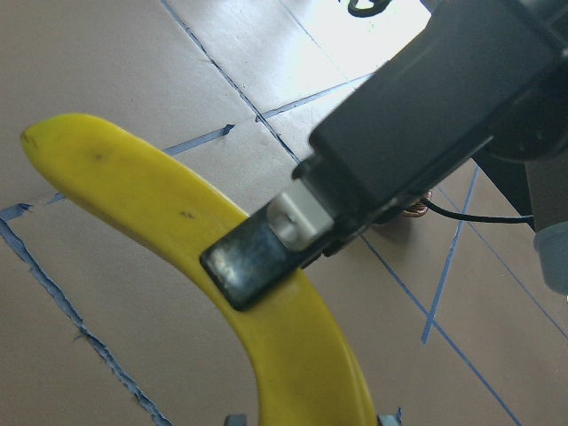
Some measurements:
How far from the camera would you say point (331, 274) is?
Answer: 52.7 centimeters
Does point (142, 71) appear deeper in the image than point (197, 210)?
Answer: yes
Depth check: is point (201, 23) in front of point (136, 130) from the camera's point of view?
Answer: no
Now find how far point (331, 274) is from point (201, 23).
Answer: 45.0 centimeters
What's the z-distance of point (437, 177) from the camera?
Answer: 12.2 centimeters
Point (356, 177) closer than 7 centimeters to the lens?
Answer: no
